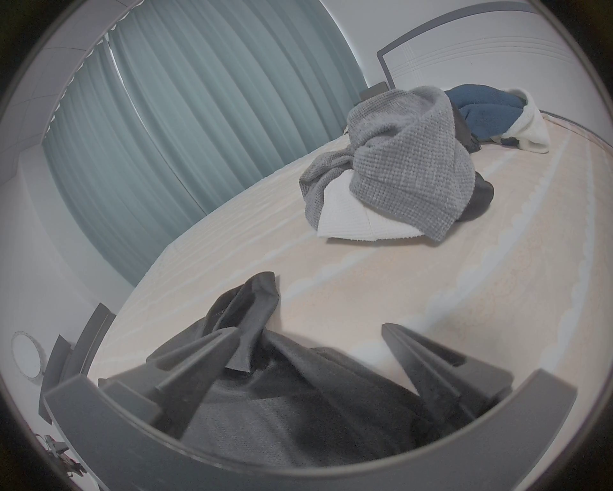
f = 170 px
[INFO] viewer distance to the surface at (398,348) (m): 0.071
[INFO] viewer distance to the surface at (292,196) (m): 0.370
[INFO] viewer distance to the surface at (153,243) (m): 1.358
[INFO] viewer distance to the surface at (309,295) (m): 0.138
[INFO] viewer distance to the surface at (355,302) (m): 0.114
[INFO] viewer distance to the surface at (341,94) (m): 1.048
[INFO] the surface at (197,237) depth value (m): 0.599
